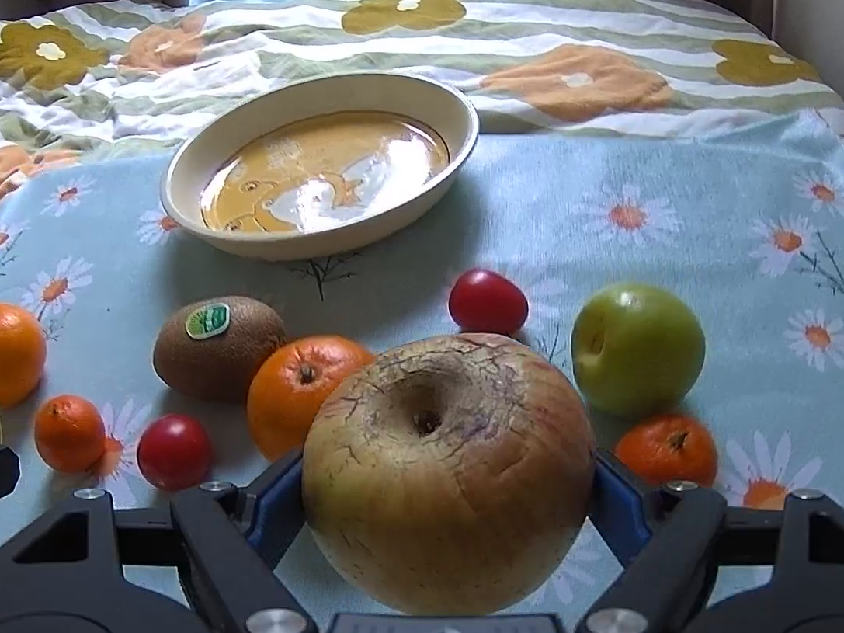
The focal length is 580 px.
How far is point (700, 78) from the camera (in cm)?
82.9
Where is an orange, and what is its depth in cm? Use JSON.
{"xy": [301, 394], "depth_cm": 20.1}
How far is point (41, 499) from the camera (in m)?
0.219
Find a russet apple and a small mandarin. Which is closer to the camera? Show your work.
Russet apple: pixel (449, 464), depth ≈ 10.2 cm
Small mandarin: pixel (70, 433), depth ≈ 21.7 cm
Comparison: 10.2 < 21.7
Closer: russet apple
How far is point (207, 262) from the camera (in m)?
0.325
